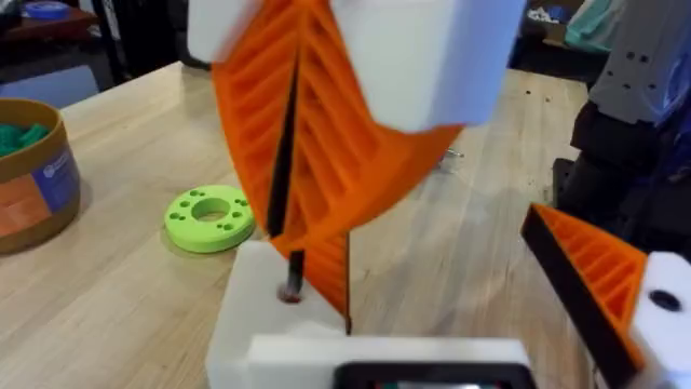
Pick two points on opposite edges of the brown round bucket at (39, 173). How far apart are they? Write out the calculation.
Actual size ≈ 14.0 cm
Edge pixels: (39, 103), (39, 242)
Size in pixels = 242 - 103 = 139 px
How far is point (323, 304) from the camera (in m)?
0.130
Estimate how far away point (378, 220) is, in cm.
43.4
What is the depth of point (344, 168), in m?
0.112
